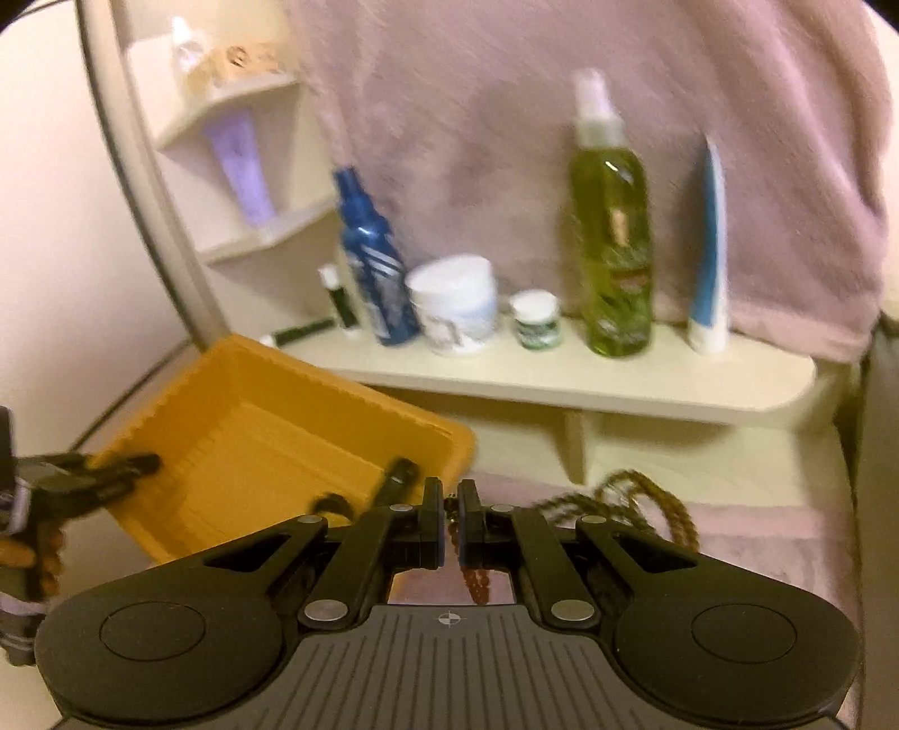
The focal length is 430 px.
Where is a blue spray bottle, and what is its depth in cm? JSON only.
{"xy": [376, 264], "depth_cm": 30.9}
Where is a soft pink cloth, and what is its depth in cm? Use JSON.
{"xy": [448, 102], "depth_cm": 24.2}
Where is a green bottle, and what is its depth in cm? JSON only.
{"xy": [613, 237], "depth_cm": 22.0}
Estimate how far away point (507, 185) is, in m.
0.268
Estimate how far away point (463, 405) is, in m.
0.424
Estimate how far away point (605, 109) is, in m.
0.185
